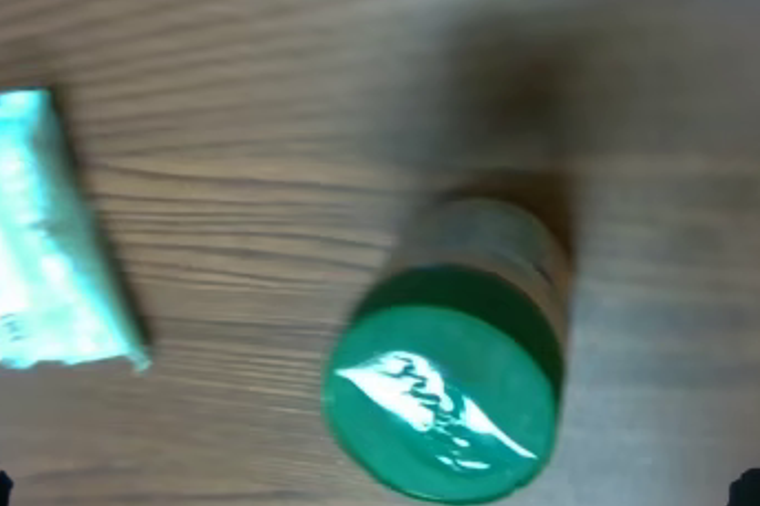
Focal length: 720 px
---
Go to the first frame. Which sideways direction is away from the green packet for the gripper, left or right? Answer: Right.
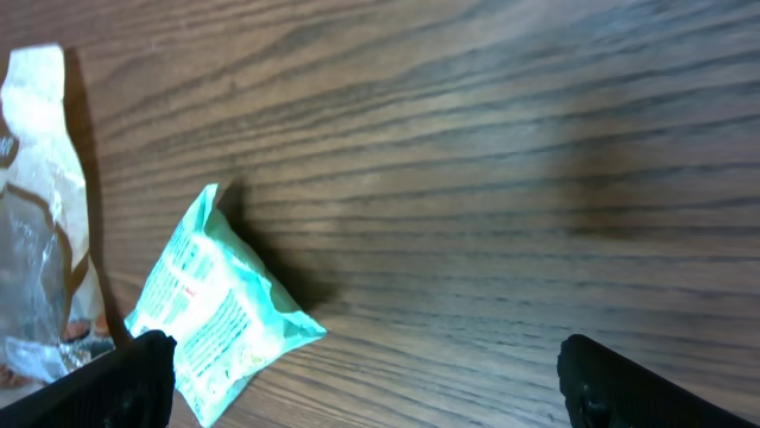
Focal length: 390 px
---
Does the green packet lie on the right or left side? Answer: Left.
